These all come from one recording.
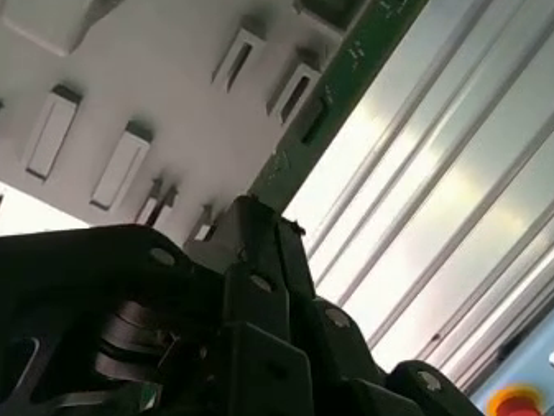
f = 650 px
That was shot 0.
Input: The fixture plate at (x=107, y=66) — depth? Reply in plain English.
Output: The depth at the fixture plate at (x=107, y=66) is 37.5 cm.
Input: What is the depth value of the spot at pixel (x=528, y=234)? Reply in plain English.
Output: Measured from the camera, the spot at pixel (x=528, y=234) is 44.2 cm away.
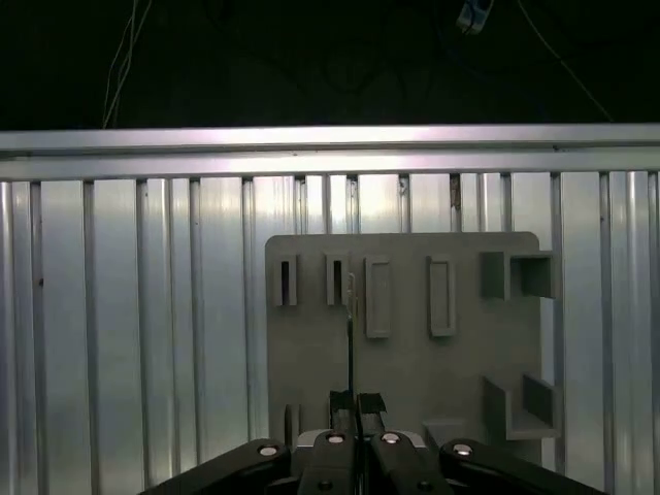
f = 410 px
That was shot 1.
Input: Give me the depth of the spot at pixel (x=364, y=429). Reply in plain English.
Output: The depth at the spot at pixel (x=364, y=429) is 12.4 cm.
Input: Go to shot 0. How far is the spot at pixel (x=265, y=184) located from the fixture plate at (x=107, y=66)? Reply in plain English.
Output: The actual distance between the spot at pixel (x=265, y=184) and the fixture plate at (x=107, y=66) is close to 23.4 cm.
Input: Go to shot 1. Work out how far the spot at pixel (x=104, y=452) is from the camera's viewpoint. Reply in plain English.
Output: The spot at pixel (x=104, y=452) sits 30.6 cm from the camera.
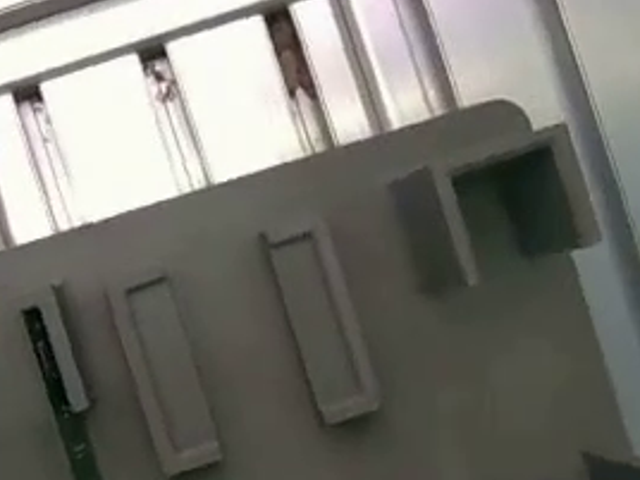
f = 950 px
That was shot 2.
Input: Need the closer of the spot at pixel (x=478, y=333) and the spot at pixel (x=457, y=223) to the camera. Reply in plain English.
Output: Of the spot at pixel (x=478, y=333) and the spot at pixel (x=457, y=223), the lower depth value goes to the spot at pixel (x=457, y=223).
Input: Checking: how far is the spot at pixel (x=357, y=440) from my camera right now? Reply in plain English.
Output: Along the camera's viewing axis, the spot at pixel (x=357, y=440) is 28.0 cm out.
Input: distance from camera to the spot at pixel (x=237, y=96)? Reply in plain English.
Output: The image puts the spot at pixel (x=237, y=96) at a depth of 28.9 cm.
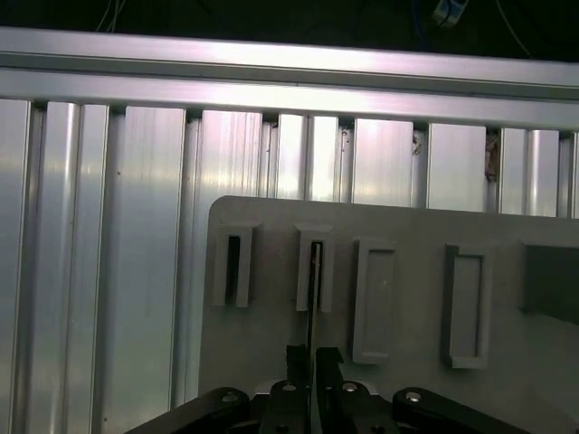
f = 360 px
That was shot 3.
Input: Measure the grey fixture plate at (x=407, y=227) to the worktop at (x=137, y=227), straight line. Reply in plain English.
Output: In the real scene, the grey fixture plate at (x=407, y=227) and the worktop at (x=137, y=227) are separated by 13.8 cm, point to point.
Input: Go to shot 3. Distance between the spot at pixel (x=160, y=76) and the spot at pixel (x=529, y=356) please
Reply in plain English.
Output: The distance from the spot at pixel (x=160, y=76) to the spot at pixel (x=529, y=356) is 23.9 cm.
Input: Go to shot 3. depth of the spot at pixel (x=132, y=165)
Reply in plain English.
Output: In camera coordinates, the spot at pixel (x=132, y=165) has a depth of 18.5 cm.
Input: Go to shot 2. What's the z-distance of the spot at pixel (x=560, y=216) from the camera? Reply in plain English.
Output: The image puts the spot at pixel (x=560, y=216) at a depth of 26.7 cm.
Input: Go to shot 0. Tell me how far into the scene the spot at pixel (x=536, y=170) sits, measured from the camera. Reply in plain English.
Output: The camera sees the spot at pixel (x=536, y=170) at a depth of 42.3 cm.
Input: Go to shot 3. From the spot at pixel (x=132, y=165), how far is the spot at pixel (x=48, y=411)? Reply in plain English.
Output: In the real scene, the spot at pixel (x=132, y=165) and the spot at pixel (x=48, y=411) are separated by 13.3 cm, point to point.
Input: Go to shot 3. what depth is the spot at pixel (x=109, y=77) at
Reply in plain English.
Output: Along the camera's viewing axis, the spot at pixel (x=109, y=77) is 18.5 cm out.
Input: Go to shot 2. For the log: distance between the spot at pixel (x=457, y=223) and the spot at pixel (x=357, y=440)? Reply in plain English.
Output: Measured point to point, the spot at pixel (x=457, y=223) and the spot at pixel (x=357, y=440) are 7.3 cm apart.
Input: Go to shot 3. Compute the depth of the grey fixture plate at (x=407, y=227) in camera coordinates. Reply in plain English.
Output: From where the picture was taken, the grey fixture plate at (x=407, y=227) is about 17.9 cm away.
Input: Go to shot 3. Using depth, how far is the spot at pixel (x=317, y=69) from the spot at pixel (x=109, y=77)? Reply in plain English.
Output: The segment joining the spot at pixel (x=317, y=69) and the spot at pixel (x=109, y=77) has a length of 10.9 cm.
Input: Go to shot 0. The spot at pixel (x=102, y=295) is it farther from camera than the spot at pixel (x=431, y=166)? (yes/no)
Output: no
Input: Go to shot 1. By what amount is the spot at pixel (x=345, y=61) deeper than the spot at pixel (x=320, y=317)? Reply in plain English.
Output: Along the optical axis, the spot at pixel (x=345, y=61) is offset behind the spot at pixel (x=320, y=317) by 82.6 cm.
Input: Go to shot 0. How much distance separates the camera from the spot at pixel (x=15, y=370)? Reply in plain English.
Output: The depth of the spot at pixel (x=15, y=370) is 9.2 cm.
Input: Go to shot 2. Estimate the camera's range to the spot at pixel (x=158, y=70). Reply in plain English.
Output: The spot at pixel (x=158, y=70) sits 29.1 cm from the camera.
